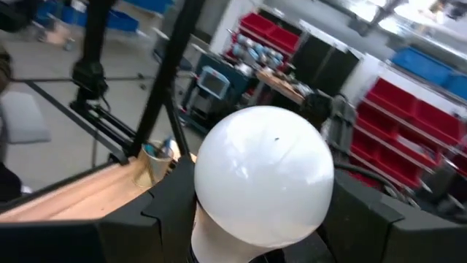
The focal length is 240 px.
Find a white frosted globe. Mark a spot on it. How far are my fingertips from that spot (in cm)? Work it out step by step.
Where the fingertips would meet: pixel (257, 172), depth ≈ 10.9 cm
White frosted globe: pixel (265, 166), depth ≈ 8.3 cm
Ahead = object depth − fingertip depth = 8.3 − 10.9 = -2.6 cm
Right of the fingertips ≈ 0.0 cm
Down from the fingertips ≈ -0.6 cm
Straight-line distance = √(ahead² + right² + down²) = √((-2.6)² + 0.0² + (-0.6)²) = 2.7 cm
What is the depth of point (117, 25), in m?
3.496
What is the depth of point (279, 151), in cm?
8.5
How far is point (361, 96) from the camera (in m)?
2.884
